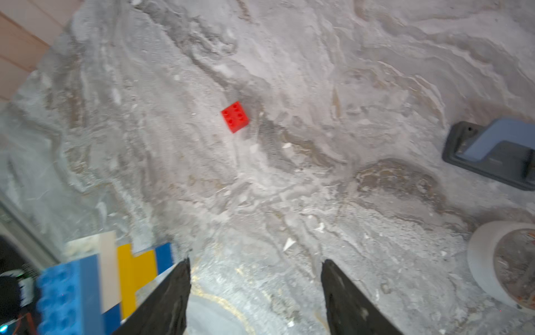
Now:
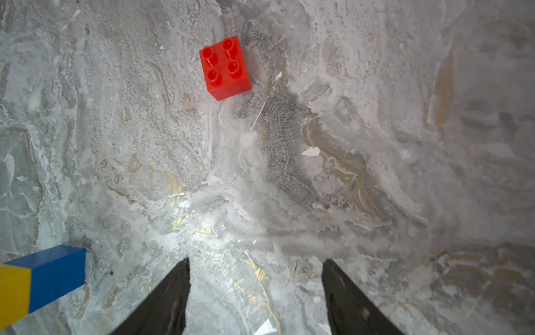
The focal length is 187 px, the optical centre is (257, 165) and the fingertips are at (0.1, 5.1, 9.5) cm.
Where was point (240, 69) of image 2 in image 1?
[243, 115]
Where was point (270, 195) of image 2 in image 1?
[272, 173]
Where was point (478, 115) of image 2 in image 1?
[352, 110]
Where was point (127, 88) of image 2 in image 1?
[177, 140]
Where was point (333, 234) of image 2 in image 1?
[308, 181]
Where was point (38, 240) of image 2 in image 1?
[133, 250]
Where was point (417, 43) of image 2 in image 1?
[319, 85]
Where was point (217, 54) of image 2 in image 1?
[230, 111]
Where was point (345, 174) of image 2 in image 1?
[305, 151]
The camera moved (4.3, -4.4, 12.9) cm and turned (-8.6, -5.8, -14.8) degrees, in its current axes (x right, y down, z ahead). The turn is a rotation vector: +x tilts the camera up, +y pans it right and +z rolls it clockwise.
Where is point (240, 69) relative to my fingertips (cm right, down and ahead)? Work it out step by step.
In image 1: (243, 115)
Lens distortion: small
Corrected for the turn = (243, 115) rotated by (8.6, 5.8, 14.8) degrees = (279, 84)
Disparity in x = 279 − 240 = 39 px
Pixels from centre = 279 − 257 = 22 px
Depth = (focal length × move right − pixels from centre × move ahead) ÷ disparity = (187 × 4.3 − 22 × 12.9) ÷ 39 = (804.1 − 283.8) ÷ 39 = 520.3 ÷ 39 = 13.3 cm
Right of the camera ≈ -1.2 cm
Down from the camera ≈ -6.3 cm
From the fingertips = (right, down, depth) − fingertips = (-1.2, -6.3, 13.3) − (0.1, 5.1, 9.5) = (-1.3, -11.4, 3.8) cm
Between the fingers? no
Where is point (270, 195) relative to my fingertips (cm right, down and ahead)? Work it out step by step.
In image 1: (272, 173)
Lens distortion: small
Corrected for the turn = (272, 173) rotated by (8.6, 5.8, 14.8) degrees = (292, 151)
Disparity in y = 151 − 195 = -44 px
Pixels from centre = 151 − 165 = -14 px
Depth = (focal length × move down − pixels from centre × move ahead) ÷ disparity = (187 × (-4.4) − (-14) × 12.9) ÷ (-44) = (-822.8 − (-180.6)) ÷ (-44) = -642.2 ÷ (-44) = 14.6 cm
Right of the camera = (x − centre x) × depth ÷ focal length = (270 − 257) × 14.6 ÷ 187 = 1.0 cm
Down from the camera = (y − centre y) × depth ÷ focal length = (195 − 165) × 14.6 ÷ 187 = 2.3 cm
From the fingertips = (right, down, depth) − fingertips = (1.0, 2.3, 14.6) − (0.1, 5.1, 9.5) = (0.9, -2.8, 5.1) cm
Between the fingers? no
